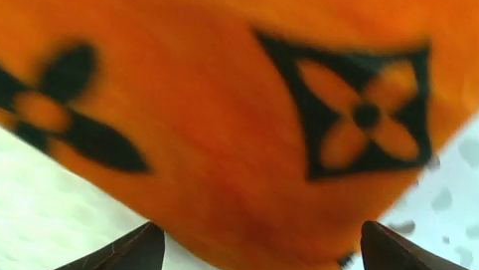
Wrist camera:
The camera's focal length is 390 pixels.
how far left or right do the fingers have to go to be in line with the orange fabric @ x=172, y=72
I need it in centimetres. Leave out the unit. Use signs: + is right.
Answer:
-3.0
Ignoring left-right and up-down, how far ahead of the fingers along the approach axis is the orange fabric in centimetres? Leave out the unit.
Answer:
3.0
